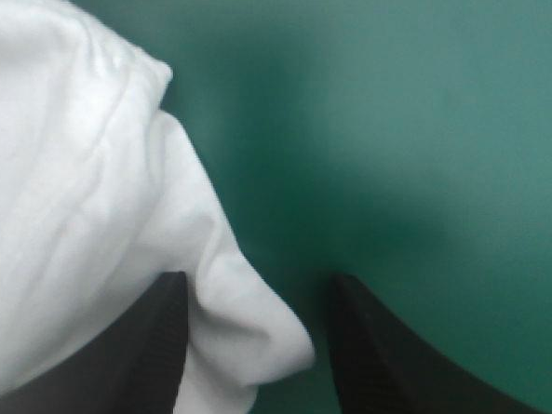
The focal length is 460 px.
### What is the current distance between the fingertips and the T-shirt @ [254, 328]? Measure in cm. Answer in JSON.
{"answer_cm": 0.6}

